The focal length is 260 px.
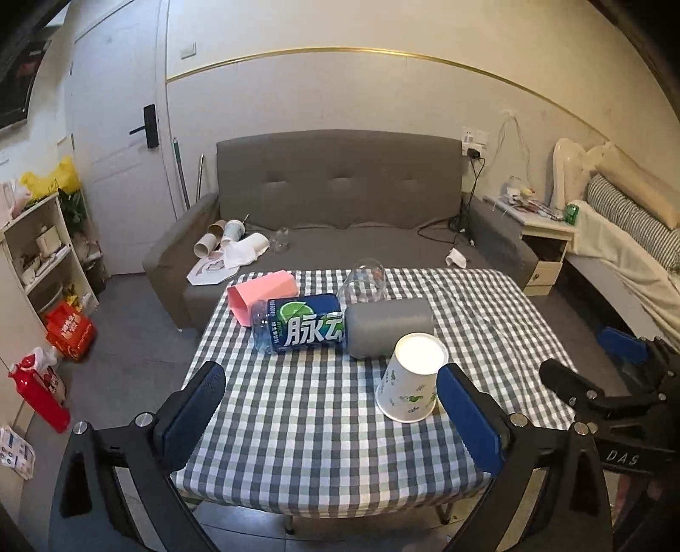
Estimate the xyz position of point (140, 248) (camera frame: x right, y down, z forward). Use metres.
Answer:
(-1.259, -0.281, 1.394)

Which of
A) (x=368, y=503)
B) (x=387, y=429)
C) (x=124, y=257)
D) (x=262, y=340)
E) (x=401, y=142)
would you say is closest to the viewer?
(x=368, y=503)

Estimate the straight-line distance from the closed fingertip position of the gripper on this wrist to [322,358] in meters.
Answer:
0.212

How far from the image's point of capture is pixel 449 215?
3.754 feet

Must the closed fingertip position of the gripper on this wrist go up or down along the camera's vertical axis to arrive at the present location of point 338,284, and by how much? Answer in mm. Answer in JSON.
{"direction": "up", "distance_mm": 46}

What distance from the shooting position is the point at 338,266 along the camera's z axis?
2.986 feet

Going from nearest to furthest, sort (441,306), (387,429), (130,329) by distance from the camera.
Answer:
(387,429) < (441,306) < (130,329)

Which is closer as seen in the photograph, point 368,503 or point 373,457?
point 368,503

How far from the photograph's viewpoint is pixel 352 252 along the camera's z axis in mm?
986

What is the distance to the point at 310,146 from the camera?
3.345ft

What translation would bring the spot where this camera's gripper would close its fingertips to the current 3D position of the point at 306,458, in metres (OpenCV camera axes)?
(-0.024, 0.135, 0.095)

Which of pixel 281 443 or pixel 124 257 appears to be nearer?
pixel 281 443

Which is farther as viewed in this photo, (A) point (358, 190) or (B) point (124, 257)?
(B) point (124, 257)

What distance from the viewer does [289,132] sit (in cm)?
101.3

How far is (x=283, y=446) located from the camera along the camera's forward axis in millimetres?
235

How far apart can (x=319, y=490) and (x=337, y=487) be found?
18mm

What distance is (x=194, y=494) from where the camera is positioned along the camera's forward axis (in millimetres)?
184

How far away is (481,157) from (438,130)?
25.6cm

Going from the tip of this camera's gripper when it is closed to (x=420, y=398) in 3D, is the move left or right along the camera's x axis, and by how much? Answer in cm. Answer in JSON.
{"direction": "right", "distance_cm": 8.9}

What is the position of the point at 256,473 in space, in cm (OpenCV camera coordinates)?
(-7.4, 18.3, 20.8)

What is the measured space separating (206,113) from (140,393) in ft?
4.311

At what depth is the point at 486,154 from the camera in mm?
1082

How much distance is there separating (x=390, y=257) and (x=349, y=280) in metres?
0.602

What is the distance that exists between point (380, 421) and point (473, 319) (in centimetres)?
24.0

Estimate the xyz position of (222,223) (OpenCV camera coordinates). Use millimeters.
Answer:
(-489, -307, 1091)

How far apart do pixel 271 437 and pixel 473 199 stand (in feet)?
4.201

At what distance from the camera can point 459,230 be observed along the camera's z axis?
3.691 feet
